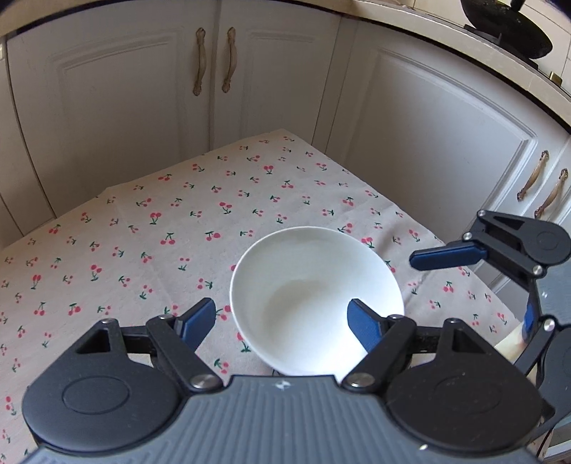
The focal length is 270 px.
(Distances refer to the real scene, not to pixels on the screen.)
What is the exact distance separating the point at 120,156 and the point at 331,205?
1.330 feet

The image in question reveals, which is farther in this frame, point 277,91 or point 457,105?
point 277,91

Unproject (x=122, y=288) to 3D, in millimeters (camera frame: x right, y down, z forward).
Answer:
(-135, 41, 191)

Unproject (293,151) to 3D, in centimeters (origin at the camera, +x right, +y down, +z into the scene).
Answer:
(1.3, -12.4, 36.1)

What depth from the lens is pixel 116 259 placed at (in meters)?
0.208

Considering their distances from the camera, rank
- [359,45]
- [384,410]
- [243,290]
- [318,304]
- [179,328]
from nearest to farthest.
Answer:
[384,410] → [179,328] → [243,290] → [318,304] → [359,45]

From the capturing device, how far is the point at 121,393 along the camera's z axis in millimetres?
46

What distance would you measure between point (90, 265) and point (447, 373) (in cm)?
26.4

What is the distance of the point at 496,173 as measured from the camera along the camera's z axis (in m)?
0.454

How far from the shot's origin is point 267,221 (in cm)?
26.5

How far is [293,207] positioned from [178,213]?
0.121 meters

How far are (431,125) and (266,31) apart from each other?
43.8cm

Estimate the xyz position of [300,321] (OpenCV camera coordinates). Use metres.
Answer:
(0.013, 0.062, 0.197)

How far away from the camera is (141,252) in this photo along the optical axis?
8.55 inches

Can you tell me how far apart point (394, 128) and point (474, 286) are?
506mm

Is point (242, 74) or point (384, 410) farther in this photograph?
point (242, 74)

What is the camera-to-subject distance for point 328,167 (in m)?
0.348

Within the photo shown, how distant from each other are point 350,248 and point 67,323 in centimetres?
23.8

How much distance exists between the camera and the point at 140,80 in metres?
0.353

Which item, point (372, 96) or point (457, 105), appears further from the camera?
point (372, 96)

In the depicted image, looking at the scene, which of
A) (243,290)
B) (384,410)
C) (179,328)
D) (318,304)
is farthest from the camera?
(318,304)

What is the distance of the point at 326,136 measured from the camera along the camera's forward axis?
78.8cm

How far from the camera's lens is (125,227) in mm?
231
